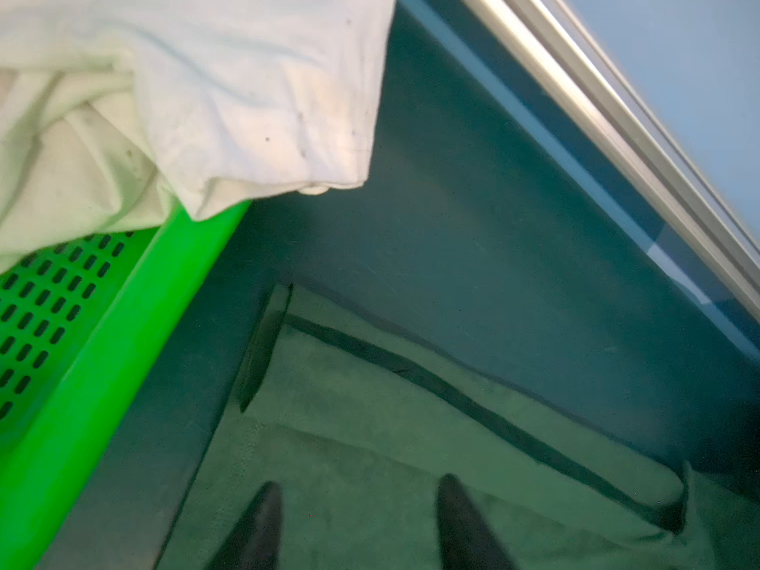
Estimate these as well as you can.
Relative to my fingers, the bright green perforated basket seen at x=36, y=389 is on my left.
Along the tool axis, the bright green perforated basket seen at x=36, y=389 sits beyond the tool tip by 5.4 centimeters.
